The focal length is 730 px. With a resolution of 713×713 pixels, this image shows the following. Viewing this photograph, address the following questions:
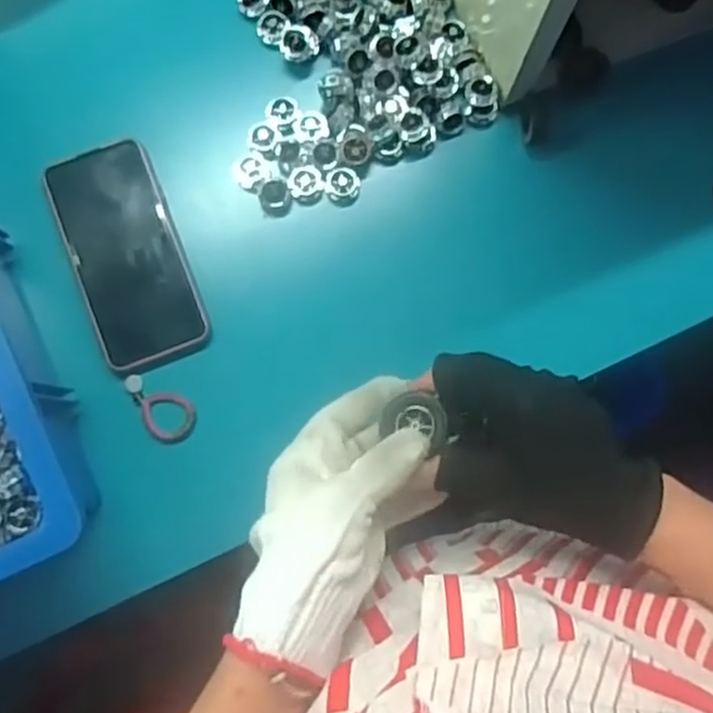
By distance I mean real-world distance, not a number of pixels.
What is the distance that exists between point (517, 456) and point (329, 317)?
257 millimetres

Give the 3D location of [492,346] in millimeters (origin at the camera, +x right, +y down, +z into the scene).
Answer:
(116, -9, 617)

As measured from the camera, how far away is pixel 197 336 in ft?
1.844

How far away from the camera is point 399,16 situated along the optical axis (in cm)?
58.1

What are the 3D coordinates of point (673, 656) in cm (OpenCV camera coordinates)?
(15.1, 14.2, 34.9)

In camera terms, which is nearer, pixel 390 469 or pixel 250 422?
pixel 390 469

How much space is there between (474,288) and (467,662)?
1.125 ft

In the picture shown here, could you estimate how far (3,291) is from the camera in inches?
22.20

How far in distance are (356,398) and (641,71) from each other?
14.80 inches

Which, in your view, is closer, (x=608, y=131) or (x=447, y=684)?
(x=447, y=684)

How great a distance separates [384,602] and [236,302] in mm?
270

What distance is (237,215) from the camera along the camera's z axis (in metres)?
0.577

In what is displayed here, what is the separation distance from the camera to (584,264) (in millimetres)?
599

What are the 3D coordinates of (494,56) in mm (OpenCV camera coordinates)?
(111, -241, 577)

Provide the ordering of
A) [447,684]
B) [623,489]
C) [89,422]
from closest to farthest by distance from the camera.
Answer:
1. [447,684]
2. [623,489]
3. [89,422]

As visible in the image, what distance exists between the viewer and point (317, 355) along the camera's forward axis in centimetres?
60.5

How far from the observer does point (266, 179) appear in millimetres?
573

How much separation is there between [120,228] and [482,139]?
0.970 feet

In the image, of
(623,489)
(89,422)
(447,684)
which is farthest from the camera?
(89,422)

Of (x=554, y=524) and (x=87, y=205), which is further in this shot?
(x=87, y=205)

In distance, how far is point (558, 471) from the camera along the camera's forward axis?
0.379 metres

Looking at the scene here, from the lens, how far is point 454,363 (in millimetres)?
402

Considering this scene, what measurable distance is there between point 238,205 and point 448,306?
19.1cm
